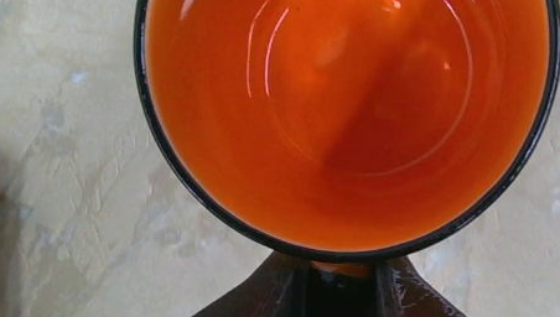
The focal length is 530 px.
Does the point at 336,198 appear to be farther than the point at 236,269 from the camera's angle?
No

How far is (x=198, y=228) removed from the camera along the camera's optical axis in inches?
10.87

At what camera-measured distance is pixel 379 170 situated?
14.8cm

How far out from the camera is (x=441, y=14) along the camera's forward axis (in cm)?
13.6

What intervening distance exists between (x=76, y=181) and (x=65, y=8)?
0.089 meters

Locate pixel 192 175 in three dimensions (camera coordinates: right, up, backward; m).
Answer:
(-0.017, -0.003, -0.112)

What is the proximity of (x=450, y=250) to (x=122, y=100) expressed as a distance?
180mm

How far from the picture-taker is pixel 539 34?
0.327 feet

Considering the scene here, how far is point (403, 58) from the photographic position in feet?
0.473

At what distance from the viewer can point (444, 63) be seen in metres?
0.140

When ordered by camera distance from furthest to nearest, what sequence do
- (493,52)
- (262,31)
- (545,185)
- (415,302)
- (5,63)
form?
1. (5,63)
2. (545,185)
3. (262,31)
4. (493,52)
5. (415,302)

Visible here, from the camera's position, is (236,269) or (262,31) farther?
(236,269)

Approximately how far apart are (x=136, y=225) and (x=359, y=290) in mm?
188

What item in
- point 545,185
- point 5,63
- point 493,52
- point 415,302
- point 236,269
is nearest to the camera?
point 415,302

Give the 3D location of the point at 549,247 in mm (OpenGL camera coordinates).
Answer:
(126, -42, -233)

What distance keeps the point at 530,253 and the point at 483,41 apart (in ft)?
0.487

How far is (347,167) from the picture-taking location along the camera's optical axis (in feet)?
0.491

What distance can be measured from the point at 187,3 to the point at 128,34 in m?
0.177

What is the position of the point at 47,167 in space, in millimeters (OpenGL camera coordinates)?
(-117, -5, -296)

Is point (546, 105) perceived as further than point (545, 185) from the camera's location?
No

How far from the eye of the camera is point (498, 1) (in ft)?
0.374

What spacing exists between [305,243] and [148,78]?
0.151ft

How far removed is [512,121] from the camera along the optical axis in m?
0.107
